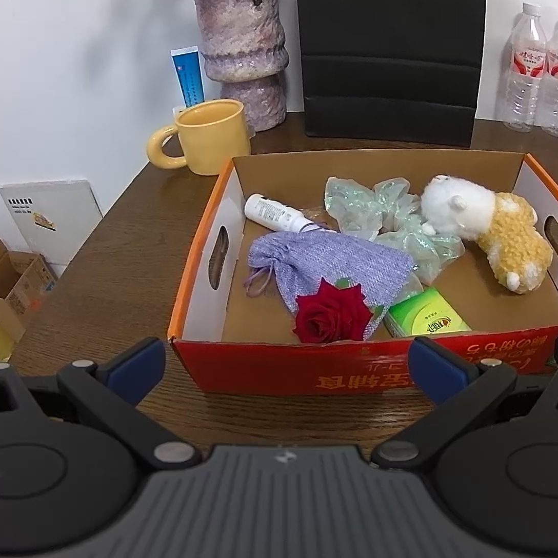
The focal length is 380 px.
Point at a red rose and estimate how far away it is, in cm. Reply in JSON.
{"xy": [332, 318], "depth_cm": 25.3}
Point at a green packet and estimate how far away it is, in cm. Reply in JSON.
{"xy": [426, 320], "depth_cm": 27.4}
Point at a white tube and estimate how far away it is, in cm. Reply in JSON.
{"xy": [274, 213], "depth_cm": 38.3}
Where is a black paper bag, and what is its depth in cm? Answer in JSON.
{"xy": [389, 31], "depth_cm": 44.0}
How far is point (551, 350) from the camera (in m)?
0.215
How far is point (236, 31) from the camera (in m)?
0.479
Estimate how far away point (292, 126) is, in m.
0.607
